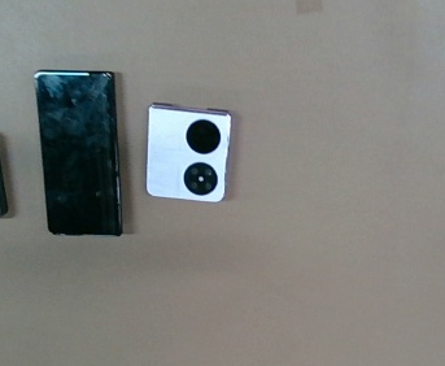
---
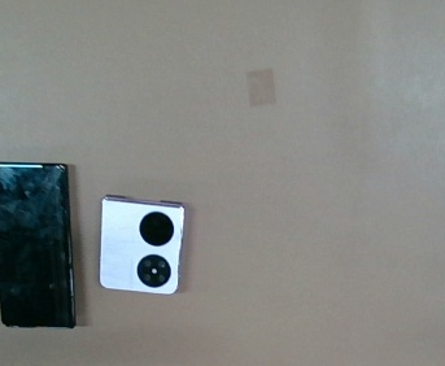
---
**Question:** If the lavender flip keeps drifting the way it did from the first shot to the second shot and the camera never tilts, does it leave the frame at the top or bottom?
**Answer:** bottom

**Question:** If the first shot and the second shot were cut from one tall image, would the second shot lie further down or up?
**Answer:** up

